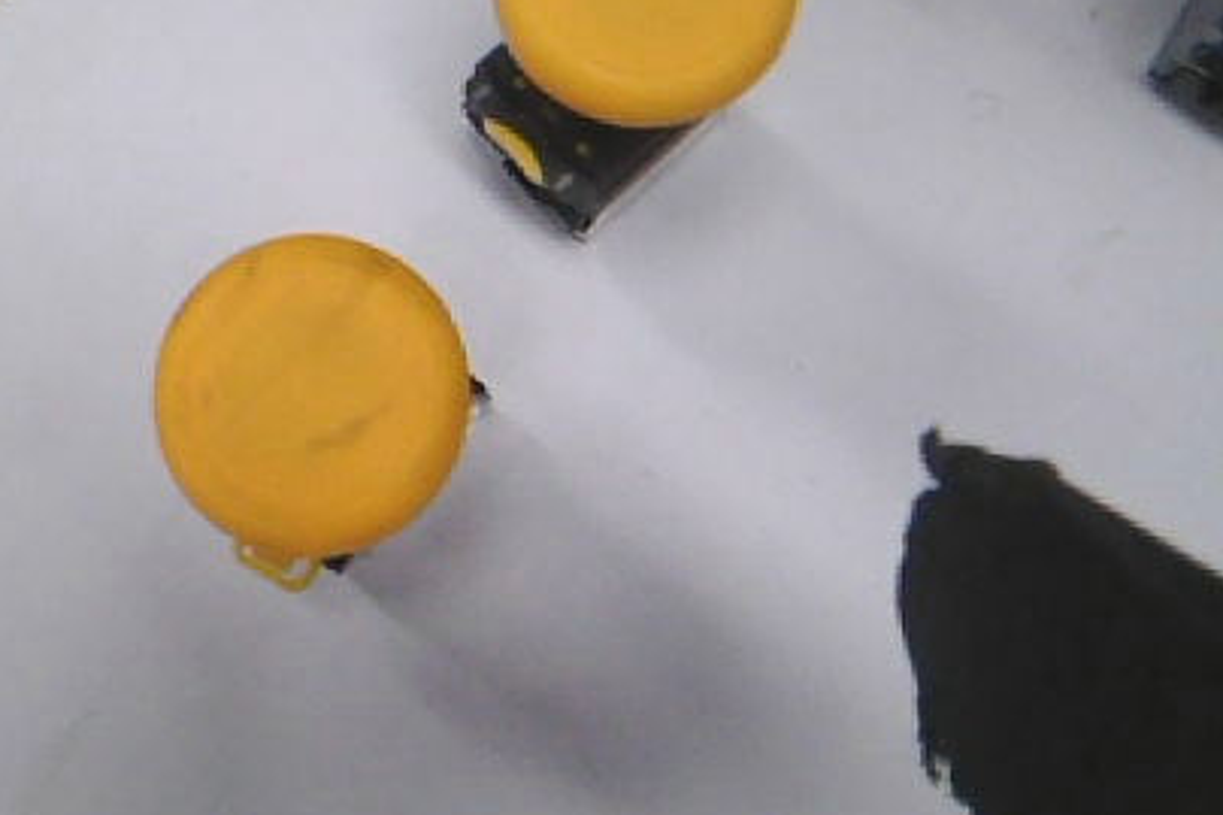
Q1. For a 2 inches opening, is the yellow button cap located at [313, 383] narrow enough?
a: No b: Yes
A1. b

